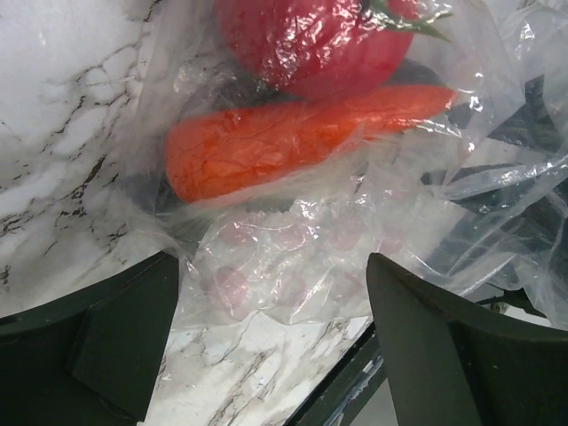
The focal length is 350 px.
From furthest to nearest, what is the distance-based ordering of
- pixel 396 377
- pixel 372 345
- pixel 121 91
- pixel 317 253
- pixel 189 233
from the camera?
pixel 372 345 → pixel 317 253 → pixel 189 233 → pixel 121 91 → pixel 396 377

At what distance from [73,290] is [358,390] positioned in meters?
0.372

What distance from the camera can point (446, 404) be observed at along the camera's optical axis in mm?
77

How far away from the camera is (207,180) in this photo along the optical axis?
13.5 cm

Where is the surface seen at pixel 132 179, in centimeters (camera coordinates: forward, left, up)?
(15.0, 6.7, 1.6)

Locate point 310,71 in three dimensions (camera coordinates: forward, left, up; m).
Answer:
(0.136, -0.009, 0.057)

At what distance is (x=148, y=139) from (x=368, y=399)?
17.79 inches

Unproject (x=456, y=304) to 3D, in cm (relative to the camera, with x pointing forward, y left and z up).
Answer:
(8.9, -4.4, -2.2)

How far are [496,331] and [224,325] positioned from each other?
0.182m

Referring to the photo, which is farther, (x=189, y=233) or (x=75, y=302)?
(x=189, y=233)

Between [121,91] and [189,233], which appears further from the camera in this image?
[189,233]

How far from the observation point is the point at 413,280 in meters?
0.109

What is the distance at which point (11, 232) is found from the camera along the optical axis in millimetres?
128

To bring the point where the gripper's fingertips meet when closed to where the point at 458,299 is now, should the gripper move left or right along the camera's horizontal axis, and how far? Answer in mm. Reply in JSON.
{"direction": "right", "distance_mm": 53}

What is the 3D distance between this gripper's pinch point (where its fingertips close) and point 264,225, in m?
0.060

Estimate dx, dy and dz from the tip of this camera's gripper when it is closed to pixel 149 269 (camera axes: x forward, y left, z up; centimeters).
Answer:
(-3.4, 3.9, 0.1)

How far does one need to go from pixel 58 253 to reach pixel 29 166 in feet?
0.123

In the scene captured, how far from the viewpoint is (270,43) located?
0.127 m

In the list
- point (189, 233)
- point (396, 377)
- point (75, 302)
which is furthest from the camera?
point (189, 233)

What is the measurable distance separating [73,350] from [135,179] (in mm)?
91

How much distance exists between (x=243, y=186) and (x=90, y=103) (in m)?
0.065

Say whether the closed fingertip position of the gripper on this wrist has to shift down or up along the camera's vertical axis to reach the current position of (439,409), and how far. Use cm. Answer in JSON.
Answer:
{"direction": "down", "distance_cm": 2.6}

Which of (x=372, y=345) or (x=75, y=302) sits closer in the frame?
(x=75, y=302)

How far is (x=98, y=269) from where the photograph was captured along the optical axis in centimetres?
15.5

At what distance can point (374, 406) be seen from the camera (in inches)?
18.76

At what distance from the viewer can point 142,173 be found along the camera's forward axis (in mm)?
152

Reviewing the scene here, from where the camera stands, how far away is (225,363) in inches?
9.48
